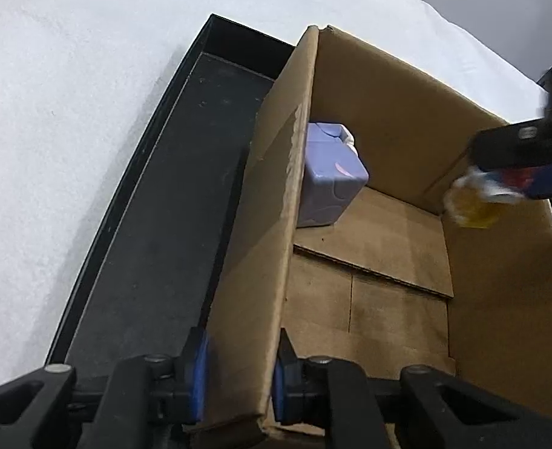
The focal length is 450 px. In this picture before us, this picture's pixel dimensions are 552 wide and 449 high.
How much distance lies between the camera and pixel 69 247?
0.673ft

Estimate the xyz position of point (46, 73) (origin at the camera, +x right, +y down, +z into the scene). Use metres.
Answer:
(-0.146, -0.099, 0.253)

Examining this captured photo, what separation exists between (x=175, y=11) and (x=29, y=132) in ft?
0.584

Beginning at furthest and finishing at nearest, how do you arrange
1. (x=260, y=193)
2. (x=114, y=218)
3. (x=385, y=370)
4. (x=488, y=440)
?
(x=385, y=370), (x=114, y=218), (x=260, y=193), (x=488, y=440)

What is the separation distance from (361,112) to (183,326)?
0.152m

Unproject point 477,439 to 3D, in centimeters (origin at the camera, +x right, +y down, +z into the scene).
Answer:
(3.5, 3.6, 6.6)

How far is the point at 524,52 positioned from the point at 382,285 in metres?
1.596

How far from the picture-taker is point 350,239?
0.861 feet

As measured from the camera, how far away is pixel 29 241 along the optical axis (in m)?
0.198

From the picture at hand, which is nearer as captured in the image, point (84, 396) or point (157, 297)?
point (84, 396)

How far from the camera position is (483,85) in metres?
0.511

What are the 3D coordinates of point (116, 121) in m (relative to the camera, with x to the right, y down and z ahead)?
(-0.095, -0.062, 0.255)

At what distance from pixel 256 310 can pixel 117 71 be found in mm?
215

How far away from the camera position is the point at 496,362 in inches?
8.47

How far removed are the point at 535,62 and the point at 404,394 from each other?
1774mm

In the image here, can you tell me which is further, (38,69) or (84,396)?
(38,69)

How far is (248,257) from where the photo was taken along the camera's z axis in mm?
164

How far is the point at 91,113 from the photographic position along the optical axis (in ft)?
0.821

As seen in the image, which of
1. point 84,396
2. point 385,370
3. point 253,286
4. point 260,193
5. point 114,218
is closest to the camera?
point 84,396

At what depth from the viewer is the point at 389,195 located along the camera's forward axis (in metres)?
0.298

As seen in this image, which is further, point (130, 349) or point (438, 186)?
point (438, 186)

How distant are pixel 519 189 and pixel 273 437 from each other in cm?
13.9

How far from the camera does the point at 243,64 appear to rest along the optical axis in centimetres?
31.7
